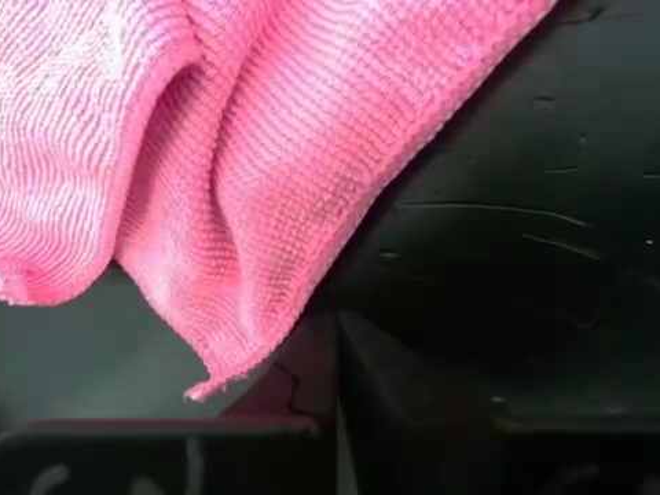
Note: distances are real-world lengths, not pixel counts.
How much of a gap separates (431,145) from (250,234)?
4.2 centimetres

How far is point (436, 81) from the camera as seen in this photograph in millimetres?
79

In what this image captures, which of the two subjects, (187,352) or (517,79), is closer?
(517,79)

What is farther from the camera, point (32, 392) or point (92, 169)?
point (32, 392)

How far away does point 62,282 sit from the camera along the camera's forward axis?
0.10 m

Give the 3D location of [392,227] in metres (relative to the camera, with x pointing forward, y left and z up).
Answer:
(0.100, -0.014, 0.004)

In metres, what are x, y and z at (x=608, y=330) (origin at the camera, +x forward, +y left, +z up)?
(0.090, -0.054, -0.016)

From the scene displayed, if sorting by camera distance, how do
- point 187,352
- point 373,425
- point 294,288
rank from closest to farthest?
point 373,425, point 294,288, point 187,352

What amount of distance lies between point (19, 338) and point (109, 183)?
3.74 inches

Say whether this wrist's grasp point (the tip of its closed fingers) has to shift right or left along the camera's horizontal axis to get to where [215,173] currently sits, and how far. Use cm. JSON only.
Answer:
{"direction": "left", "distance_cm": 2.5}

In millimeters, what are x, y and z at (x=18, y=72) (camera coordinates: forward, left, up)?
(90, 67, 38)

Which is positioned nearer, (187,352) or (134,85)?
(134,85)

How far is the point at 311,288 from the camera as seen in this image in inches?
3.69

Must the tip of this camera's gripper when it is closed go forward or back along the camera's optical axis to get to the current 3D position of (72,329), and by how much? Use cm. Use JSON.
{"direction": "forward", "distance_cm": 2.7}

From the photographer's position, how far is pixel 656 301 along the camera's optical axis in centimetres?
8.7

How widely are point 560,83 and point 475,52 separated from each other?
0.02 metres

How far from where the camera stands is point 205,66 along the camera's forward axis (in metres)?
0.08

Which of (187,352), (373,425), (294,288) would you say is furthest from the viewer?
(187,352)

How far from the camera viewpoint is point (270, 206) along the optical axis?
0.289 feet

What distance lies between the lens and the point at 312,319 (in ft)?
0.31

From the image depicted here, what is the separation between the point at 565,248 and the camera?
9.0cm

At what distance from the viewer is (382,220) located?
0.10 m

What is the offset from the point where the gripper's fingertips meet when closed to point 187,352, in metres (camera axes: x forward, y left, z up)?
(0.013, 0.042, -0.010)

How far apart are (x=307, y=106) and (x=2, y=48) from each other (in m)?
0.07

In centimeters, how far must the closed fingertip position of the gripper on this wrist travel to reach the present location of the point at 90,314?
8.0

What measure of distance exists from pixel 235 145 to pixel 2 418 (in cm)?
15.2

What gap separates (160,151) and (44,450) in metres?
0.07
